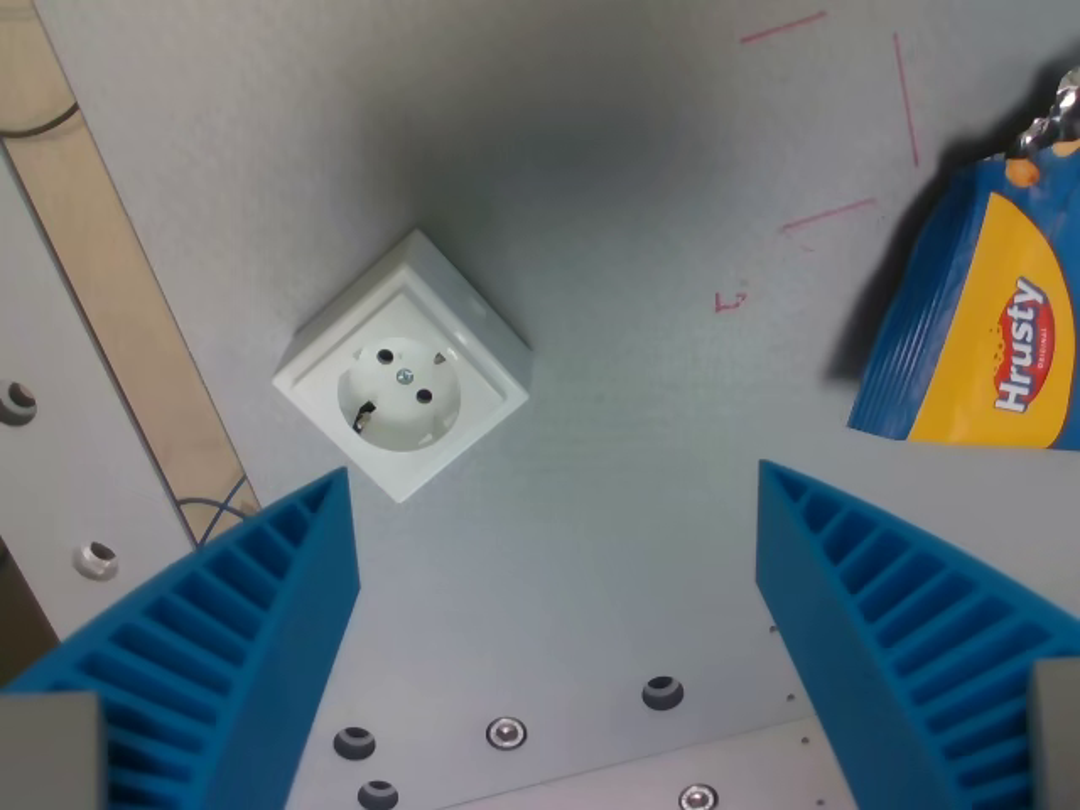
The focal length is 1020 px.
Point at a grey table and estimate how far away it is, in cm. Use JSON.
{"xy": [642, 439], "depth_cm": 47.9}
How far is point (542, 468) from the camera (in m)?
0.48
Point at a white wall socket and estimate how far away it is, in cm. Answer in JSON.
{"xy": [402, 367], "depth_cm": 41.6}
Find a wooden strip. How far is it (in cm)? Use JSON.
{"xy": [118, 287], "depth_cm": 43.8}
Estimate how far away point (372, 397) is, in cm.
42.3
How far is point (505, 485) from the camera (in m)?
0.49
